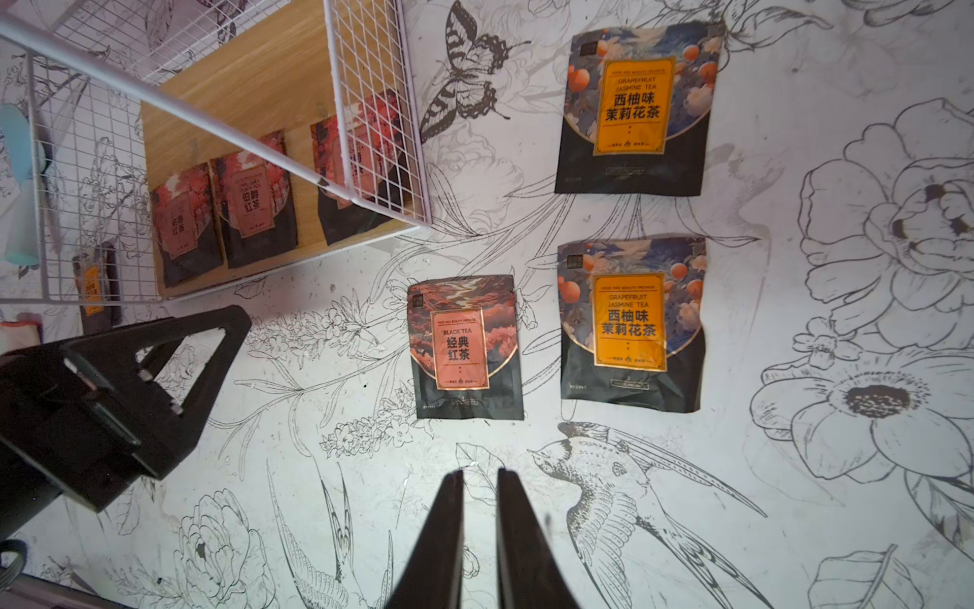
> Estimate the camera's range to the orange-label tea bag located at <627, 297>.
7.6 in
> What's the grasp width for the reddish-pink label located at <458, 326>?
1.4 in
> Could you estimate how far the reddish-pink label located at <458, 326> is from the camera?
9.2 in
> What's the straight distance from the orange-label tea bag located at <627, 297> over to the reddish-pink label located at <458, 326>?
4.2 in
